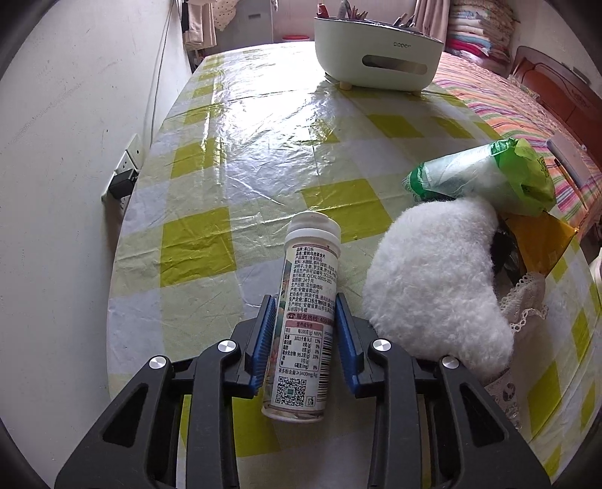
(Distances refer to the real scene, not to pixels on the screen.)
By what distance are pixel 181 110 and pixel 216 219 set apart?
253 millimetres

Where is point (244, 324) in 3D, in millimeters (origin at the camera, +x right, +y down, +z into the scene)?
(-25, 33, 93)

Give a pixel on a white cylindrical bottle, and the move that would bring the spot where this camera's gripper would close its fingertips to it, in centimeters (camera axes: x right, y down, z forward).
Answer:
[312,256], offset (0.5, -3.0, -2.1)

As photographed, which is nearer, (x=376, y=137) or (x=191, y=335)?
(x=191, y=335)

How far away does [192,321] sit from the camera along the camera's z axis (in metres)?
0.124

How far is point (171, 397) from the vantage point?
55 mm

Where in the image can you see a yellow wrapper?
(534, 241)

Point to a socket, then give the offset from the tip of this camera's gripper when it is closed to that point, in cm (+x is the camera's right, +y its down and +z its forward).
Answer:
[126, 164], offset (-44.1, -24.1, 29.9)

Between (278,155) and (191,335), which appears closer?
(191,335)

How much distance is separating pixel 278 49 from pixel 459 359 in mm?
773

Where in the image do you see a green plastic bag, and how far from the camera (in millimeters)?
(489, 177), 87 millimeters

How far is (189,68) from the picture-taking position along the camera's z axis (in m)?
0.937

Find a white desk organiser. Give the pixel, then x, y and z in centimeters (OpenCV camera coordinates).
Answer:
(376, 56), at (10.6, -27.0, 23.4)

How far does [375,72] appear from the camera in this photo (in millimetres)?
258

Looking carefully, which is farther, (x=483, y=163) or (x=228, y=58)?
(x=228, y=58)

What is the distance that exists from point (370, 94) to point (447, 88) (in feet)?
1.056

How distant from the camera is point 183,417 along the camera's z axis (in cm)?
9.3

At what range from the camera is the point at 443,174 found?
11.4cm

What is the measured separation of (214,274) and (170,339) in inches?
2.02

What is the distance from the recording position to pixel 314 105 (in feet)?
0.851

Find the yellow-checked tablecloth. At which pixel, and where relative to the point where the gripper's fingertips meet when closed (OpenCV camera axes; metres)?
[245,151], offset (-0.055, -0.128, 0.076)

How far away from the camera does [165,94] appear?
0.646 m

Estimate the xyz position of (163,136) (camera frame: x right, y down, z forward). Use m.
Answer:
(-0.181, -0.144, 0.237)
